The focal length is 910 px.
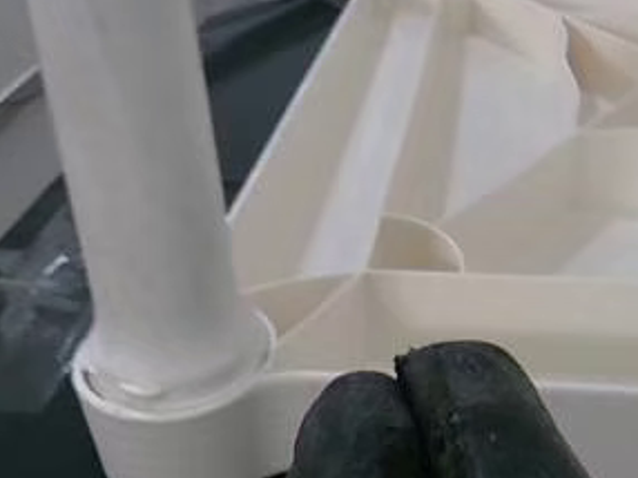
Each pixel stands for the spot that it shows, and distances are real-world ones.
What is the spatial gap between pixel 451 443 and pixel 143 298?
130 mm

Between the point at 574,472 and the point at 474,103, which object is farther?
the point at 474,103

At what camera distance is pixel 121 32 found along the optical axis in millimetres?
174

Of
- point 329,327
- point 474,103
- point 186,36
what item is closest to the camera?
point 186,36

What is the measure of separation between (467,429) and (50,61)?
12.9cm

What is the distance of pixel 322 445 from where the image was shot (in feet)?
0.258

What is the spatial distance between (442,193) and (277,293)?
4.73 inches

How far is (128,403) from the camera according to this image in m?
0.203

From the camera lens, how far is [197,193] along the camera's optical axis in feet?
0.633

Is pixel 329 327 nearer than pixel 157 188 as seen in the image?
No

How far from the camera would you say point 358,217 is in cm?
32.7

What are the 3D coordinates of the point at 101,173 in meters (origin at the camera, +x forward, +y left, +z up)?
(0.184, 0.043, 0.013)

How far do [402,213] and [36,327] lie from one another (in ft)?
0.424

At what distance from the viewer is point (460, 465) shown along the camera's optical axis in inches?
2.84

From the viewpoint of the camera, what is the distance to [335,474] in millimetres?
73

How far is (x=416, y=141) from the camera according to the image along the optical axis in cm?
36.7

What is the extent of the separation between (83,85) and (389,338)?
0.111 metres

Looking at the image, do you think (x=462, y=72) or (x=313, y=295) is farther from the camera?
(x=462, y=72)

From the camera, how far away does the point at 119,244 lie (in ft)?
0.626

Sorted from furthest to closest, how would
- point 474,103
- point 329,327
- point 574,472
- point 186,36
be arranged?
1. point 474,103
2. point 329,327
3. point 186,36
4. point 574,472

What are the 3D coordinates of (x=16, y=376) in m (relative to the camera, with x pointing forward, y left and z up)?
(0.282, 0.093, -0.043)

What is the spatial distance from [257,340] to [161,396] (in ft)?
0.084

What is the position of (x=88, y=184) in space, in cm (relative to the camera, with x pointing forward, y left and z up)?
(18.6, 4.6, 1.1)
